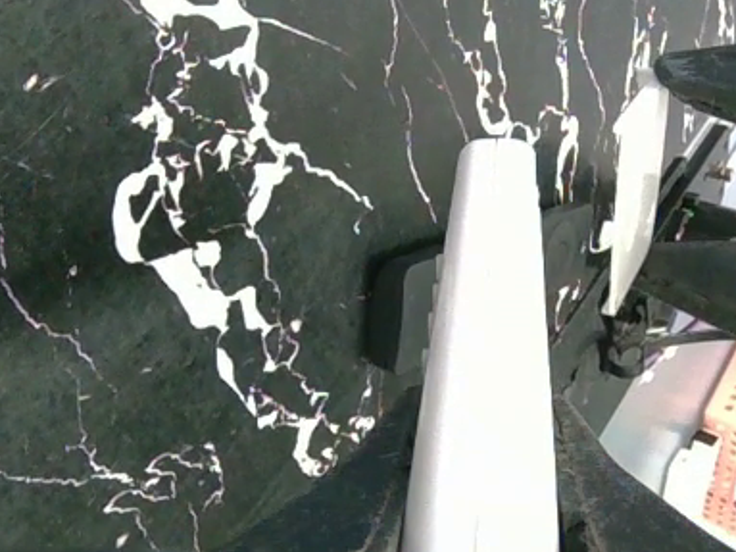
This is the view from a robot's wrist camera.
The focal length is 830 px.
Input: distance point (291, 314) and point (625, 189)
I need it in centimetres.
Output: ~10.7 cm.
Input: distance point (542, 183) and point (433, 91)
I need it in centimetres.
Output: ~10.2 cm.
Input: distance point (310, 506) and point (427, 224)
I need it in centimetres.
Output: ~19.8 cm.
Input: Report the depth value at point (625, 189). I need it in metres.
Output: ~0.171 m.
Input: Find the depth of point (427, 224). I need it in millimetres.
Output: ~286 mm.
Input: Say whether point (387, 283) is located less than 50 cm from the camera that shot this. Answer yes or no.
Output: Yes.
